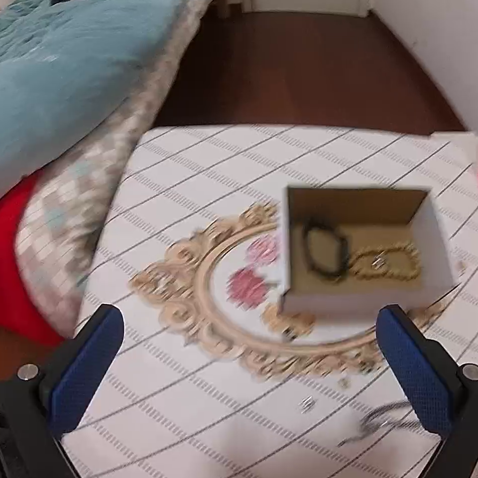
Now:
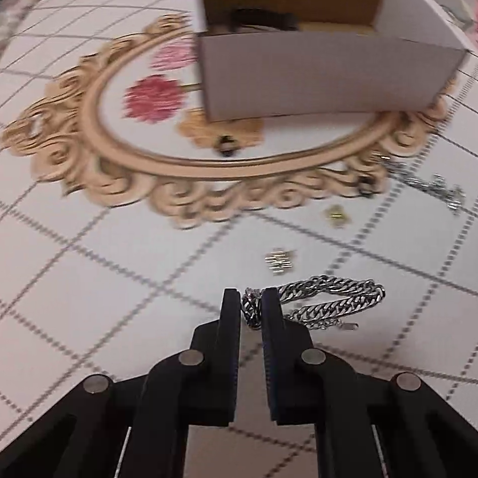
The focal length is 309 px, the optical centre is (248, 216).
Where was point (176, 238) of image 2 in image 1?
[253, 385]
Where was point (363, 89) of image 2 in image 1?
[380, 306]
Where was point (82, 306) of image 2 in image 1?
[192, 411]
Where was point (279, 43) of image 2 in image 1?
[329, 296]
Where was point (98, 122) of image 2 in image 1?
[209, 298]
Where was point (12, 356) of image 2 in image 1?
[136, 429]
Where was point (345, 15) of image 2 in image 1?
[388, 219]
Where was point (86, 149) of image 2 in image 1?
[200, 316]
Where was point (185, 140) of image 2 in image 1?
[265, 326]
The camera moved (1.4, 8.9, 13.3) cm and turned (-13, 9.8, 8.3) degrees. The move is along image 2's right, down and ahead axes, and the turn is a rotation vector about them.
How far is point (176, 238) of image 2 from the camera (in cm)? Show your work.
In image 1: (253, 385)
Lens distortion: too large to triangulate
Depth by eye ≈ 16.3 cm
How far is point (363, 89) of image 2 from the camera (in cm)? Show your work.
In image 1: (380, 306)
Lens distortion: too large to triangulate
Depth by eye ≈ 17.8 cm
